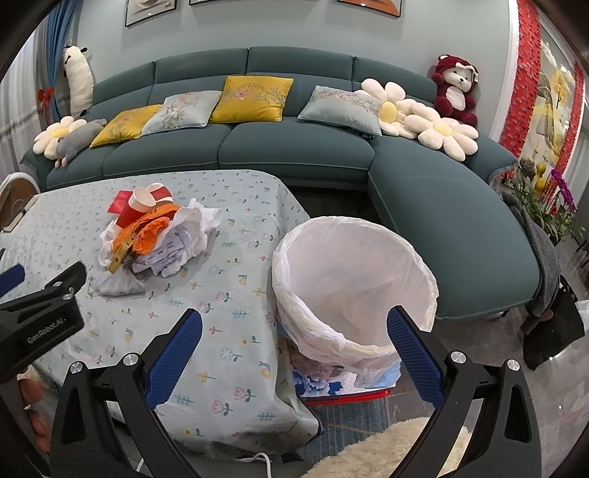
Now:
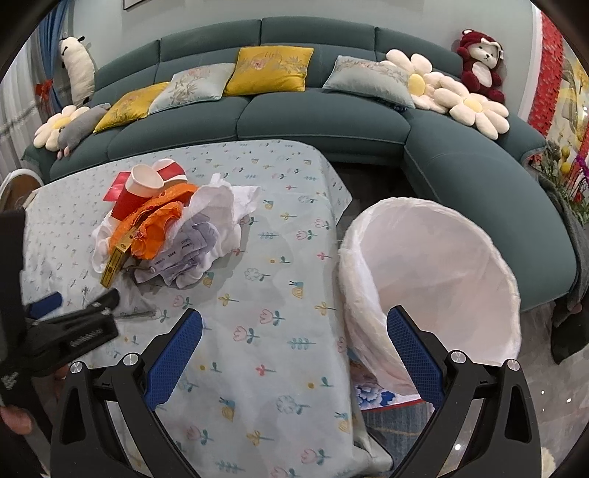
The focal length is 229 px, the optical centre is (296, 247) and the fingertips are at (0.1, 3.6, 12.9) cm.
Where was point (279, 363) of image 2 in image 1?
[225, 326]
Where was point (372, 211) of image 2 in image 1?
[302, 227]
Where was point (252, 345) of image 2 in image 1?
[208, 314]
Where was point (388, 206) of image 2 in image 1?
[318, 223]
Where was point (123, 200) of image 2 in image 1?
[126, 213]
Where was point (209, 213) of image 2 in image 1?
[186, 226]
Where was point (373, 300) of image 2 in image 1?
[287, 284]
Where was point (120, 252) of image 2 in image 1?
[125, 247]
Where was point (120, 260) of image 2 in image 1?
[124, 254]
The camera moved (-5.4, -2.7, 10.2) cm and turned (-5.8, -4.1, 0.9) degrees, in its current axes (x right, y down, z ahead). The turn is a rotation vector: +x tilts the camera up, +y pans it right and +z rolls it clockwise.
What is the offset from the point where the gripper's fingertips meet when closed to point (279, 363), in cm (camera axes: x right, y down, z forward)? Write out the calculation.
Match in image 1: (225, 326)
Lens distortion: small
With the camera's turn undone = (225, 326) rotated by (5.8, 4.1, -0.9) degrees = (245, 301)
Disparity in y = 301 - 363 = -62 px
Pixels from centre = 301 - 247 = 54 px
Depth = (focal length * move down - pixels from centre * move ahead) / disparity = (229 * (-2.7) - 54 * 10.2) / (-62) = (-618.3 - 550.8) / (-62) = -1169.1 / (-62) = 18.9 cm
Right of the camera ≈ -1.5 cm
Down from the camera ≈ 10.6 cm
Offset = (right, down, depth) - fingertips = (-1.5, 10.6, 18.9) - (0.1, 3.6, 12.9) = (-1.6, 7.0, 6.0) cm
Between the fingers? no
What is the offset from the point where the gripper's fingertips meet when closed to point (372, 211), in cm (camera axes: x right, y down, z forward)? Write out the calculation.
Match in image 1: (302, 227)
Lens distortion: too large to triangulate
Depth ≈ 25.8 cm
Right of the camera ≈ 9.1 cm
Down from the camera ≈ -4.2 cm
Offset = (right, down, depth) - fingertips = (9.1, -4.2, 25.8) - (0.1, 3.6, 12.9) = (9.0, -7.8, 12.9) cm
Between the fingers? no
